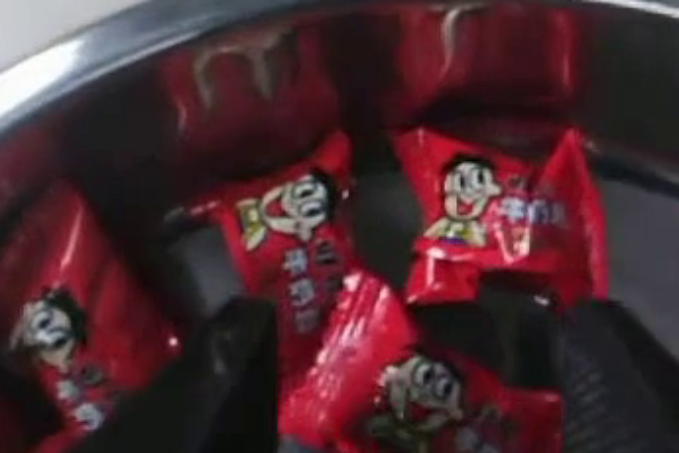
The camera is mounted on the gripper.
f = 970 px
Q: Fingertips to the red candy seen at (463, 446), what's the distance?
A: about 2.7 centimeters
